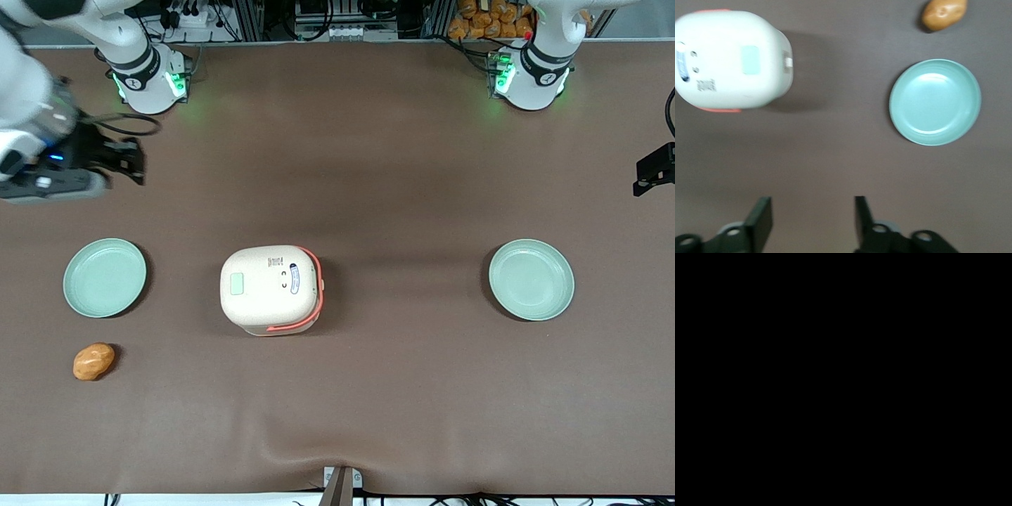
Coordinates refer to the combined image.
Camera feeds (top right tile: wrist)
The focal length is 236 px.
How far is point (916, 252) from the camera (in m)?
0.094
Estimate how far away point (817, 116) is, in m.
0.576
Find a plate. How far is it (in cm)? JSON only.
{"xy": [935, 101], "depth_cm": 54.1}
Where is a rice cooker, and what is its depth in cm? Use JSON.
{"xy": [729, 60], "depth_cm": 38.1}
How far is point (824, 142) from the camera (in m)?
0.588
